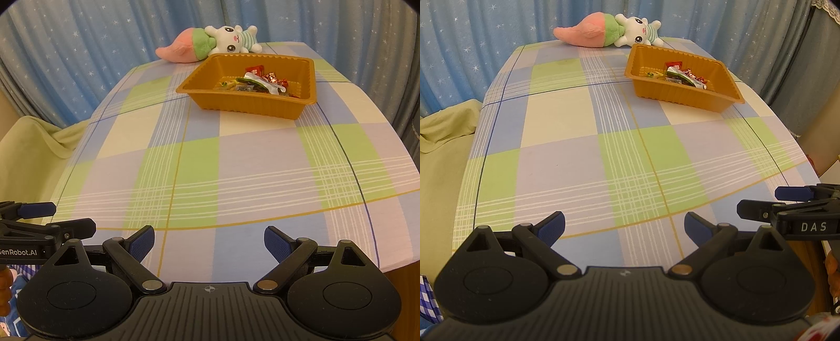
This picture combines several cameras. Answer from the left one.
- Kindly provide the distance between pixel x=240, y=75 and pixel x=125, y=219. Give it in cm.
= 44.7
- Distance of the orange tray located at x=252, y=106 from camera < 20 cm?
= No
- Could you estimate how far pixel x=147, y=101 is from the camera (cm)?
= 51.2
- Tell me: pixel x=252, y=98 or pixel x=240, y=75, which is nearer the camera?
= pixel x=252, y=98
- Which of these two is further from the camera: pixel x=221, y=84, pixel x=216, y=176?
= pixel x=221, y=84
